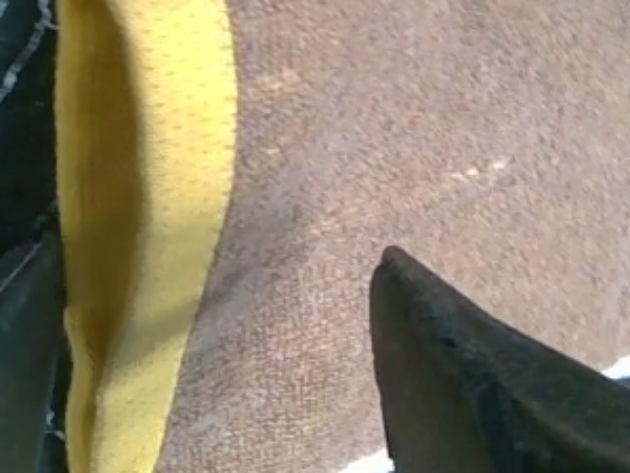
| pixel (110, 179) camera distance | 132 mm |
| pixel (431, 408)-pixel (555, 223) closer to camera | Pixel (431, 408) |
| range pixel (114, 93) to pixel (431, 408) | 60 mm |
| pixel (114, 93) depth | 126 mm |
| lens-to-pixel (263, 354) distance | 169 mm |
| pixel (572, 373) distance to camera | 95 mm |
